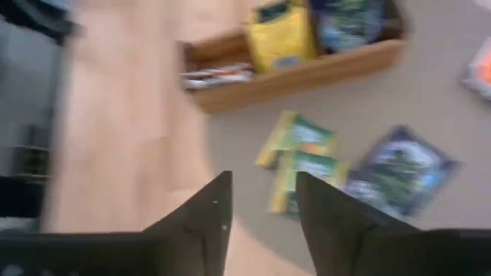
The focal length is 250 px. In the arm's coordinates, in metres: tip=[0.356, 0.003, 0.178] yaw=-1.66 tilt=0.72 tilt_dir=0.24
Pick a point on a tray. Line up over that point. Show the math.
Tray: pixel (298, 73)
Where the gripper would land: (296, 205)
Offset right in the picture ≈ 0.013 m
Offset up in the picture ≈ 0.147 m
Picture right, in the arm's axes = (cos(yaw), sin(yaw)) = (cos(-1.66), sin(-1.66)) = (-0.089, -0.996)
Picture up, in the arm's axes = (-sin(yaw), cos(yaw)) = (0.996, -0.089)
Move = offset right × picture right + offset up × picture up = 0.013 × (-0.089, -0.996) + 0.147 × (0.996, -0.089) = (0.145, -0.026) m
Target = tip + move = (0.356, 0.003) + (0.145, -0.026) = (0.501, -0.023) m
Length of the move = √(0.145² + (-0.026)²) = 0.147 m
Lined up before the move (within 0.02 m)? 0.147 ≥ 0.02, so no
